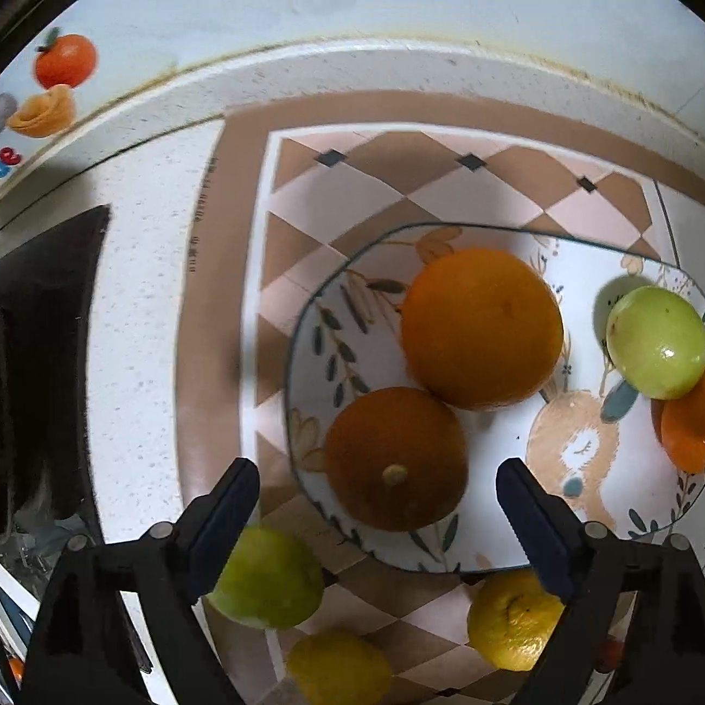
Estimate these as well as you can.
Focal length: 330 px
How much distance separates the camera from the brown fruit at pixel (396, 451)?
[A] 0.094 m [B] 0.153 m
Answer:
[A]
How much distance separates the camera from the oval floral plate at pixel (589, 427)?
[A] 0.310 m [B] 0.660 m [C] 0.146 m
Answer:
[C]
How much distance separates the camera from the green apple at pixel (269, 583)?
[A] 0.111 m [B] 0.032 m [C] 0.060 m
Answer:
[A]
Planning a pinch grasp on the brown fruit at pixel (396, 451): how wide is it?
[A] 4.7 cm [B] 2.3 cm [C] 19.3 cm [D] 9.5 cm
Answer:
[A]
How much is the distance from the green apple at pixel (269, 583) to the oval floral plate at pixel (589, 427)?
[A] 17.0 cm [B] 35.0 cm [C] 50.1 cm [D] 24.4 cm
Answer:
[A]
